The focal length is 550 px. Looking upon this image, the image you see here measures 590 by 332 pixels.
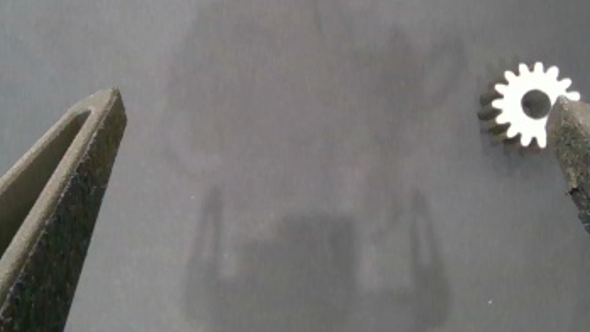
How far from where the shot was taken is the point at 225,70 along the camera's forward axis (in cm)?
29.7

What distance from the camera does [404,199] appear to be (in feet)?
0.95

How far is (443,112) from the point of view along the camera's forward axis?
293 millimetres

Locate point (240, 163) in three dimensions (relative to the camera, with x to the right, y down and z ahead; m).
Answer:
(-0.029, -0.002, 0.295)

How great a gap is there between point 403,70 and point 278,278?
12.9 cm

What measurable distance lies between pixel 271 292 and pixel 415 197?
90 millimetres

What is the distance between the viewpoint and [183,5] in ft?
0.98

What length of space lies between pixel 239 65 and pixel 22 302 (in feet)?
0.76

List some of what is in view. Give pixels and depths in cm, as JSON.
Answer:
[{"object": "smaller gear", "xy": [531, 104], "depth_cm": 28.1}]

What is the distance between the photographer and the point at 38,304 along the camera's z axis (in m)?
0.08

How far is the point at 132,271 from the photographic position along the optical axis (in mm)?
293

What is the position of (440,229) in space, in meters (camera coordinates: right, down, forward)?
(0.076, 0.033, 0.289)

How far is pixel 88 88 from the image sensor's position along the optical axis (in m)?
0.30

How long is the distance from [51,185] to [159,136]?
20.9cm

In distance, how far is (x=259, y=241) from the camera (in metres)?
0.29
